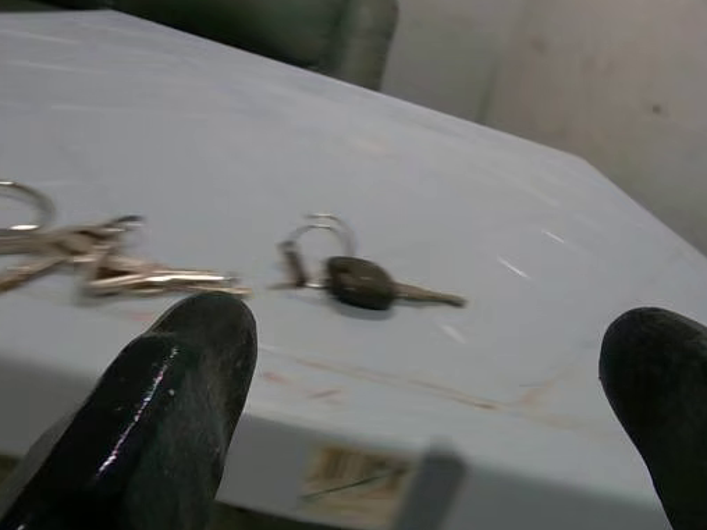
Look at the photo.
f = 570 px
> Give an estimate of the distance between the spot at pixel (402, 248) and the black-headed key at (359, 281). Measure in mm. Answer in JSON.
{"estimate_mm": 80}
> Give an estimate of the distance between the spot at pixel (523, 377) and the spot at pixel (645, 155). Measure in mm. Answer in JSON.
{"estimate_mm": 807}
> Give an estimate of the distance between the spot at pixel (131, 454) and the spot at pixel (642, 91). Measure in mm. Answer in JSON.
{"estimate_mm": 1071}
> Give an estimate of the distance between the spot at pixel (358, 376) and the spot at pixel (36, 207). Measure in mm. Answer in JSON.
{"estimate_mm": 154}
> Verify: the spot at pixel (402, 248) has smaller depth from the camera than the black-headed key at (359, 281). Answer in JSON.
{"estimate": false}
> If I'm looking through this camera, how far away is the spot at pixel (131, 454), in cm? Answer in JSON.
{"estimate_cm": 6.1}
